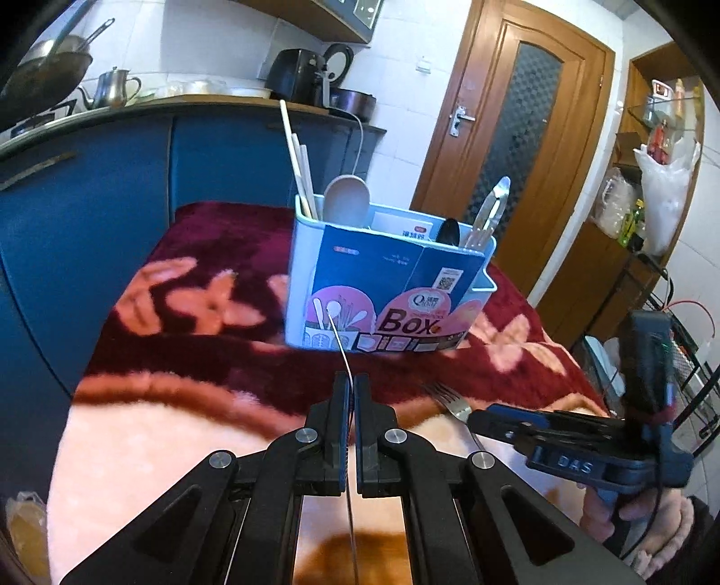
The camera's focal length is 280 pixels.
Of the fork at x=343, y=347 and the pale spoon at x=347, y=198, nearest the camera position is the pale spoon.
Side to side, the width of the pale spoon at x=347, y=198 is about 28 mm.
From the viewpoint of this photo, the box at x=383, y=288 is 196 mm away.
